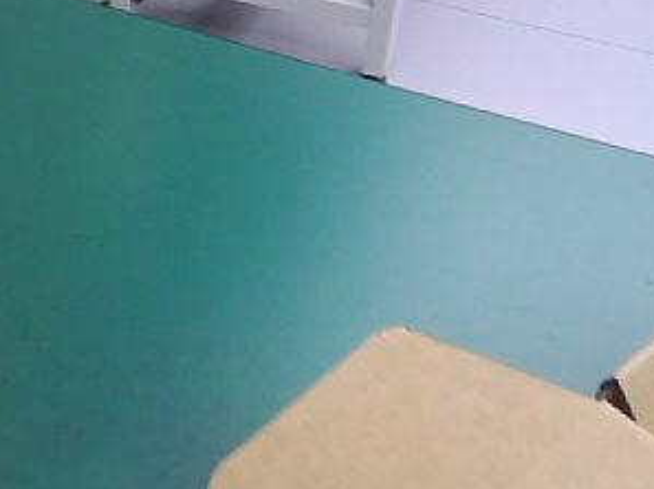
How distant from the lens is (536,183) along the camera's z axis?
2.440ft

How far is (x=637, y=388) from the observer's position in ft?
1.545

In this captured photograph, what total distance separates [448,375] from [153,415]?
166 mm

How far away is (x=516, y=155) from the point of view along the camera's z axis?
76.5cm

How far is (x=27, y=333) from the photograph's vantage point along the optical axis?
59.0 cm

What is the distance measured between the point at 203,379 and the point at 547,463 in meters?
0.205

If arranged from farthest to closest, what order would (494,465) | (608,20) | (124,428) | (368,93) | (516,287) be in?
(608,20) → (368,93) → (516,287) → (124,428) → (494,465)

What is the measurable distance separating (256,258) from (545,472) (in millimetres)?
264

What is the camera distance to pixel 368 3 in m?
2.155

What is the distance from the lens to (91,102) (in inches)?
29.93

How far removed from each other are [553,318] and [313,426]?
0.729ft

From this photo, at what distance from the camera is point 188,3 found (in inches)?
96.86

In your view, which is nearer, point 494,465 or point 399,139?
point 494,465

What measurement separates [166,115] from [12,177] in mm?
122

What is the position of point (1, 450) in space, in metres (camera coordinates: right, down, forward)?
(-0.161, 0.102, 0.529)

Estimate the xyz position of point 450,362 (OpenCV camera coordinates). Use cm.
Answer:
(5.5, 5.2, 48.3)

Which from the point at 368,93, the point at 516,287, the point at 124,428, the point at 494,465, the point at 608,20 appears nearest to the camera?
the point at 494,465

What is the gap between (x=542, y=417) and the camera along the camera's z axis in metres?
0.459

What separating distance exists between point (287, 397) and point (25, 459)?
5.47 inches

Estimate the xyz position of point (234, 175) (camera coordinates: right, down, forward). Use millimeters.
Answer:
(-61, -46, 715)

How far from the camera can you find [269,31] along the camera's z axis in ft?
7.851

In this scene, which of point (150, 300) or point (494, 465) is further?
point (150, 300)
